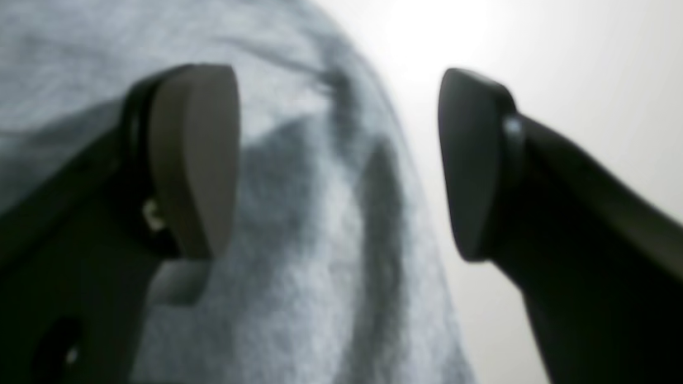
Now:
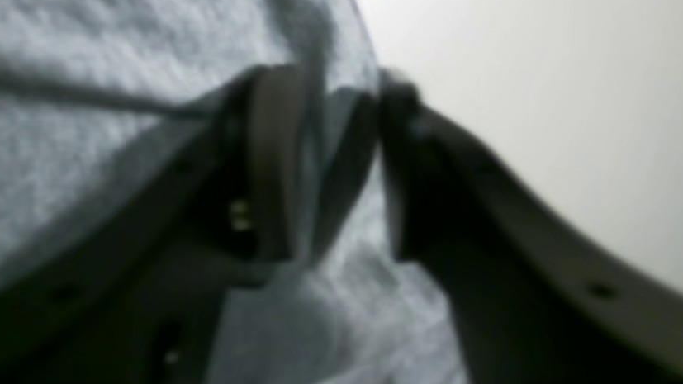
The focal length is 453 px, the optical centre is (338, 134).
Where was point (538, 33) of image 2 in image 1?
hidden
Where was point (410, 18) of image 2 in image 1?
hidden
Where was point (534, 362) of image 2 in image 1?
on the gripper
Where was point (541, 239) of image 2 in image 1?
on the gripper
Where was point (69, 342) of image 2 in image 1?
on the gripper
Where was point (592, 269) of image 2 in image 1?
on the gripper
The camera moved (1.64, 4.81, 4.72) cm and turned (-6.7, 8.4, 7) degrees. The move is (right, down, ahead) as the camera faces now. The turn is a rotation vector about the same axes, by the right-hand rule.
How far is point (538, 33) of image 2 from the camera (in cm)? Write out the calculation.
In image 1: hidden, so can't triangulate
Depth ≈ 14.9 cm
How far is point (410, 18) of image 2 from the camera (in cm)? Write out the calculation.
In image 1: hidden, so can't triangulate
Depth ≈ 12.2 cm
